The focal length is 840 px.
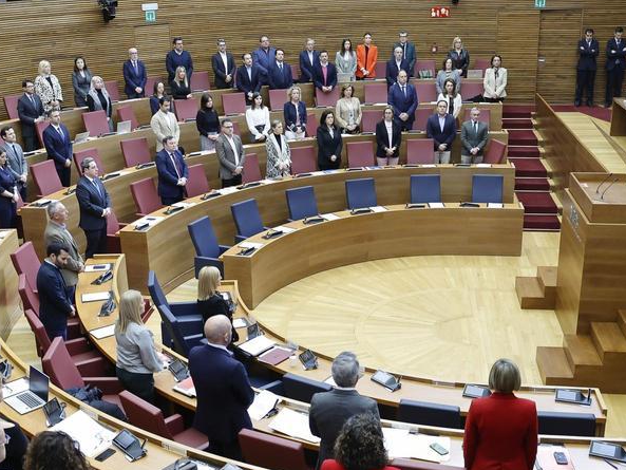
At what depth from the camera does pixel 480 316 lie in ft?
31.5

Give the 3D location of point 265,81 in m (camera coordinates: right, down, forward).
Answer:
(-0.84, -2.65, 14.72)

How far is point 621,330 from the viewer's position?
8.17 m

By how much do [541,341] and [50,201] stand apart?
5688 mm

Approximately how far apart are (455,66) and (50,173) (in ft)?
25.8

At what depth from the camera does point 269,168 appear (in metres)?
11.6

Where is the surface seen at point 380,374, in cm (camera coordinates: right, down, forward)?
(50, 105, 633)

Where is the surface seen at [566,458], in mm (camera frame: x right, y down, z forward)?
(1494, 1327, 5050)

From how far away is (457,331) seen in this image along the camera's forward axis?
9.21 metres

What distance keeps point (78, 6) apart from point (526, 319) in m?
9.54

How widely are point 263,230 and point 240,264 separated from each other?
1.20 m

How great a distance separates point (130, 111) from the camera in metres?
13.1

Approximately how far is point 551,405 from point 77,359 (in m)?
3.64

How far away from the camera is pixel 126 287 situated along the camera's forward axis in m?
8.60

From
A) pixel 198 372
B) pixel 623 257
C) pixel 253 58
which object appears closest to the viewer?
pixel 198 372

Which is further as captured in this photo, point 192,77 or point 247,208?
point 192,77

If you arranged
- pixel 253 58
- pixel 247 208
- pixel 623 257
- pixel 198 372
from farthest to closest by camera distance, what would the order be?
1. pixel 253 58
2. pixel 247 208
3. pixel 623 257
4. pixel 198 372

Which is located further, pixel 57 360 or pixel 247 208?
pixel 247 208

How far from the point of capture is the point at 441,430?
530 centimetres

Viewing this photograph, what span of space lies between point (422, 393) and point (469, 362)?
2432 millimetres

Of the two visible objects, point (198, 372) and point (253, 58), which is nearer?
point (198, 372)

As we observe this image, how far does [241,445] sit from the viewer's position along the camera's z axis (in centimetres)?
496

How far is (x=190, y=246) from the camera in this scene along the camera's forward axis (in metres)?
10.5
